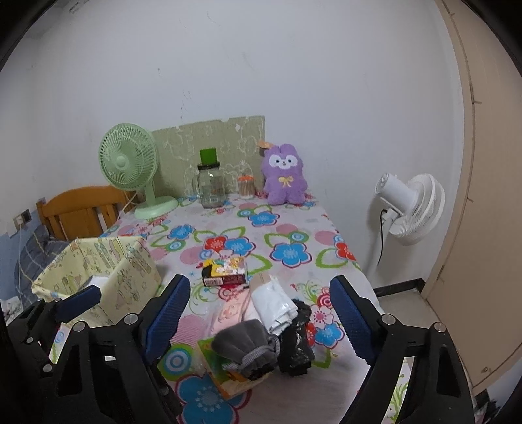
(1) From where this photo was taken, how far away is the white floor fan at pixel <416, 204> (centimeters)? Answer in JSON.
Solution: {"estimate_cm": 54.0}
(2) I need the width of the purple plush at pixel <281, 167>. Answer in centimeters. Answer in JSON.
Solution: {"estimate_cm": 12.0}
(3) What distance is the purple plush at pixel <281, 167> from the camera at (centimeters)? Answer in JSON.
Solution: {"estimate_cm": 60.5}
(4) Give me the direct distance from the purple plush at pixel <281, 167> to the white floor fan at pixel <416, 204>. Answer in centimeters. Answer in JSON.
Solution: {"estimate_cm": 49.1}
